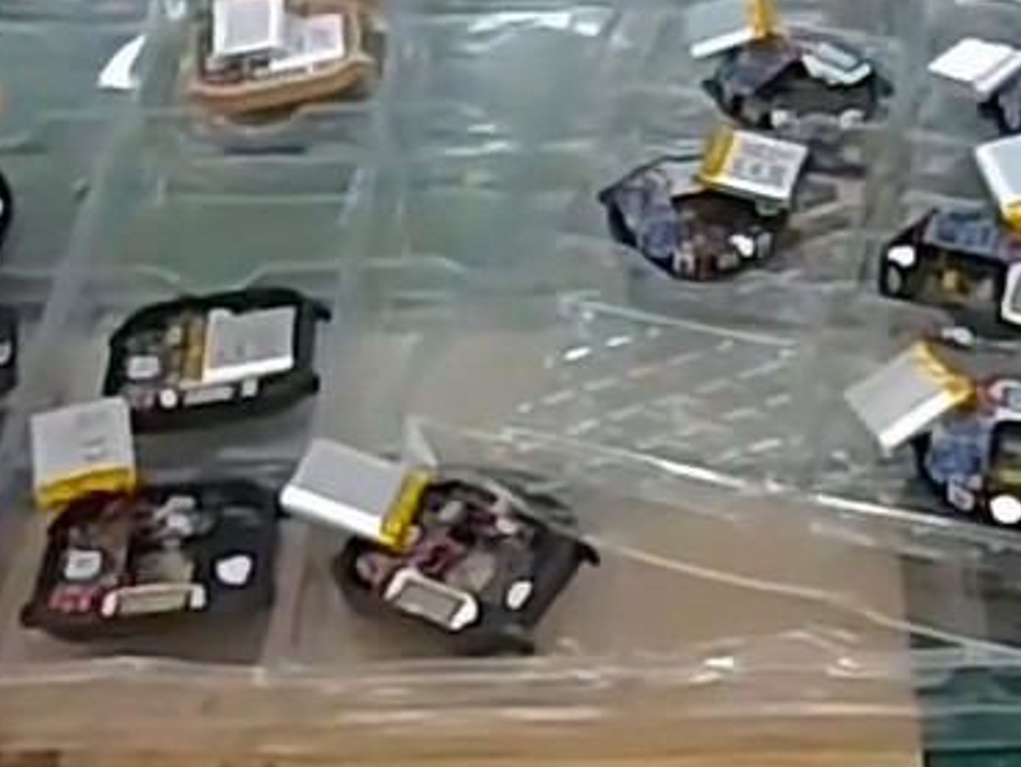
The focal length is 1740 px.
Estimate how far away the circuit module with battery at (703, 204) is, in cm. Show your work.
Opposite edges: (597, 196), (795, 195)
Physical size ≈ 4.8 cm
Size in pixels = sqrt((795 - 597)^2 + (196 - 195)^2) = 198 px
Distance from the camera = focal length * physical size / size in pixels = 1740 * 4.8 / 198 = 42.2 cm
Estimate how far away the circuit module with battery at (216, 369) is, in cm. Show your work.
Opposite edges: (104, 374), (317, 347)
Physical size ≈ 5.2 cm
Size in pixels = sqrt((317 - 104)^2 + (374 - 347)^2) = 215 px
Distance from the camera = focal length * physical size / size in pixels = 1740 * 5.2 / 215 = 42.1 cm
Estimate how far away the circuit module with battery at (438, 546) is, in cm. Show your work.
Opposite edges: (292, 472), (558, 600)
Physical size ≈ 6.3 cm
Size in pixels = sqrt((558 - 292)^2 + (600 - 472)^2) = 295 px
Distance from the camera = focal length * physical size / size in pixels = 1740 * 6.3 / 295 = 37.2 cm
